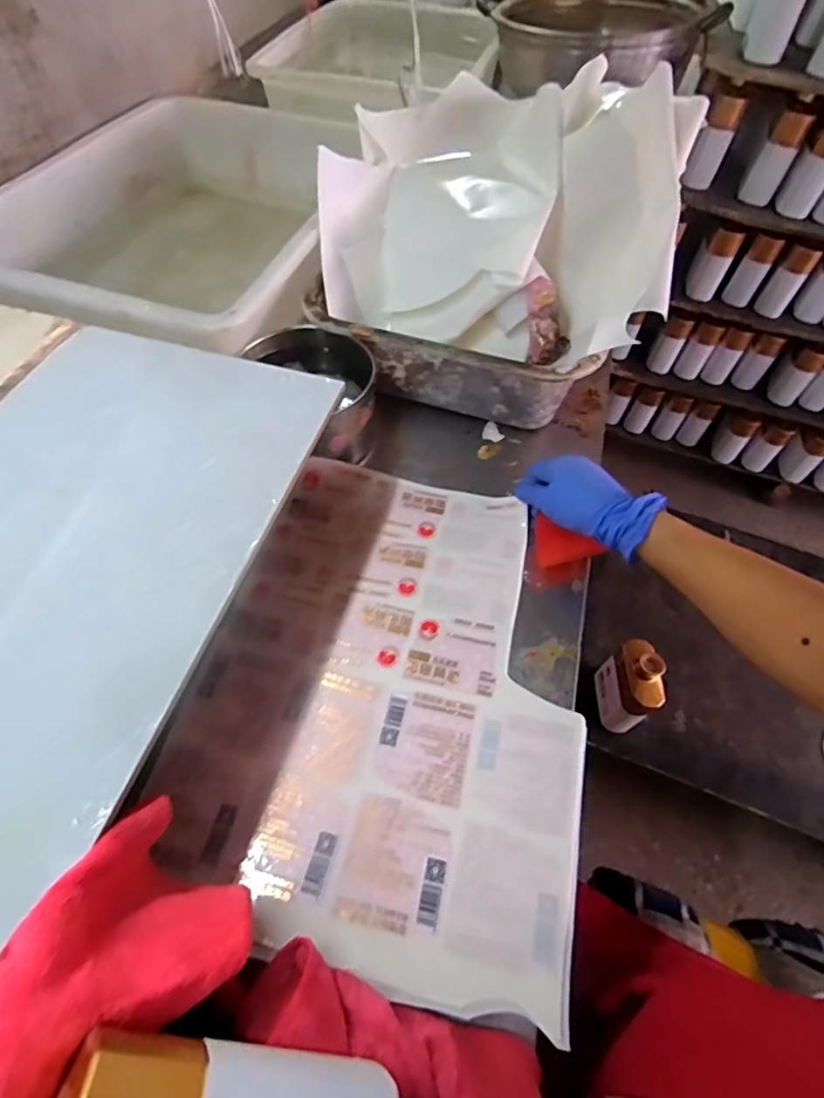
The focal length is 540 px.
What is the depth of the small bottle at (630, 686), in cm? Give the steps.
Opposite edges: (629, 640), (629, 731)
True size: about 14.9 cm
Size in the image = 731 - 640 = 91 px
Depth = focal length * true size / size in the image = 540 * 14.9 / 91 = 88.4 cm
